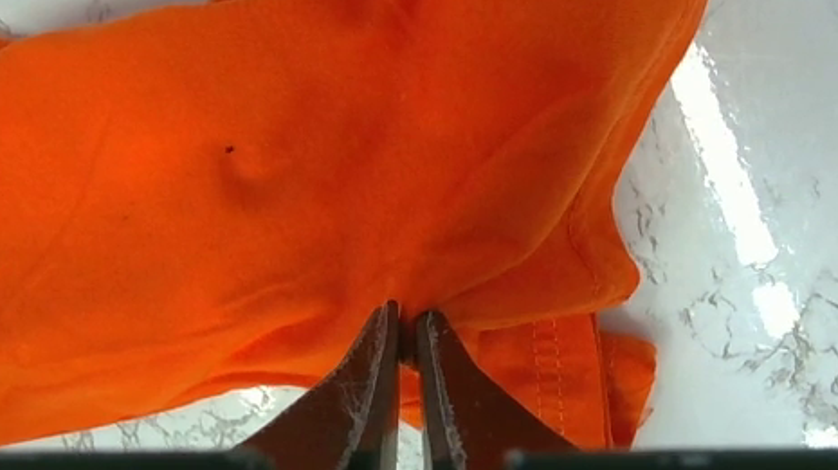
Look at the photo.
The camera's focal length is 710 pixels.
What is the remaining forward travel for the fingers to reach the orange cloth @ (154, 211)? Roughly is fine. Tell me briefly. 0.05m or so.
How far does the orange cloth sit to either side of the jaws? Roughly is fine. Tell me briefly. It's 0.07m left.
